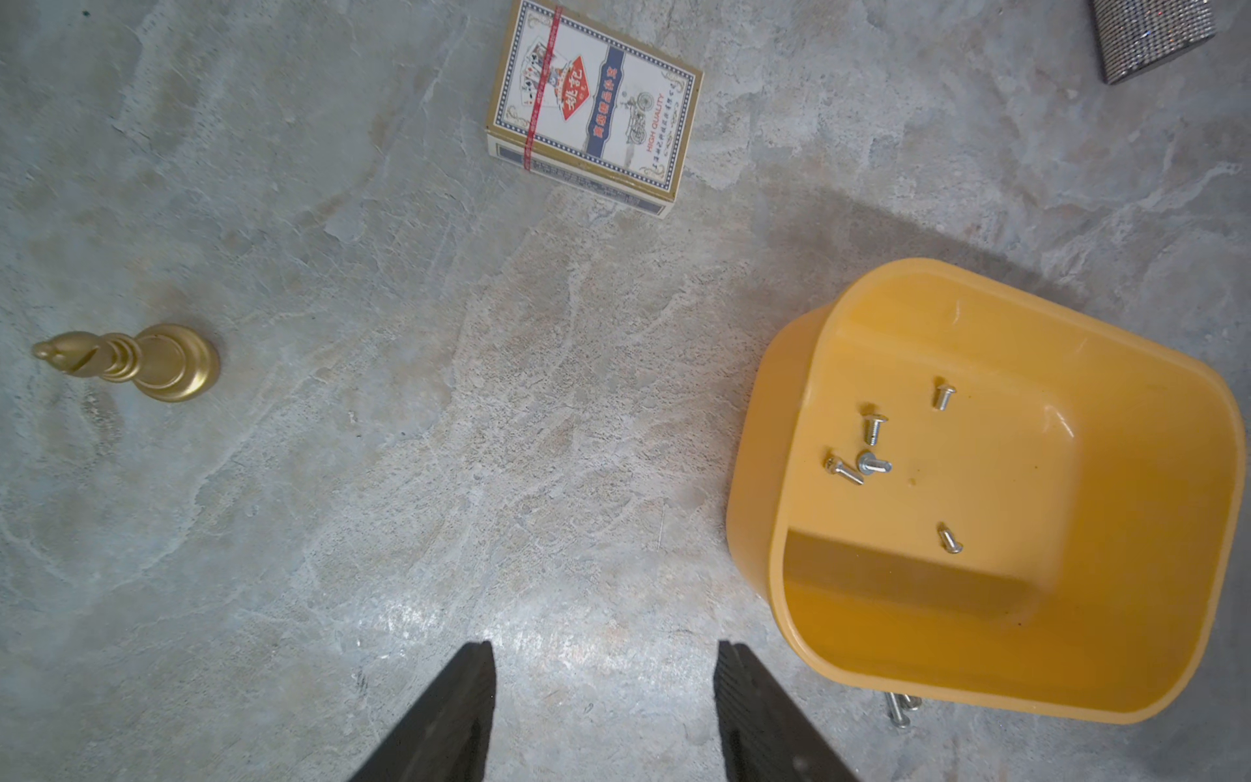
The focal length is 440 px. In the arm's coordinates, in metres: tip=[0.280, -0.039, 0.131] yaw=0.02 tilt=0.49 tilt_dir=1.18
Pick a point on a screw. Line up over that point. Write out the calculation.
Screw: at (875, 419)
Spot straight below the gripper: (557, 516)
Gap right in the image ≈ 0.170 m
Gap up in the image ≈ 0.042 m
Image right, in the arm's axes = (cos(yaw), sin(yaw)) = (cos(0.02), sin(0.02)) = (1.000, 0.020)
Image up, in the arm's axes = (-sin(yaw), cos(yaw)) = (-0.020, 1.000)
Move = gap right × image right + gap up × image up = 0.170 × (1.000, 0.020) + 0.042 × (-0.020, 1.000) = (0.169, 0.045) m
New position = tip + move = (0.280, -0.039) + (0.169, 0.045) = (0.449, 0.006) m
Distance to move = √(0.169² + 0.045²) = 0.175 m
Lined up before moving (within 0.02 m)? 0.175 ≥ 0.02, so no
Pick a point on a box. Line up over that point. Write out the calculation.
Box: at (619, 93)
Spot straight below the gripper: (557, 516)
Gap right in the image ≈ 0.027 m
Gap up in the image ≈ 0.179 m
Image right, in the arm's axes = (cos(yaw), sin(yaw)) = (cos(0.02), sin(0.02)) = (1.000, 0.020)
Image up, in the arm's axes = (-sin(yaw), cos(yaw)) = (-0.020, 1.000)
Move = gap right × image right + gap up × image up = 0.027 × (1.000, 0.020) + 0.179 × (-0.020, 1.000) = (0.023, 0.180) m
New position = tip + move = (0.280, -0.039) + (0.023, 0.180) = (0.303, 0.141) m
Distance to move = √(0.023² + 0.180²) = 0.181 m
Lined up before moving (within 0.02 m)? 0.181 ≥ 0.02, so no
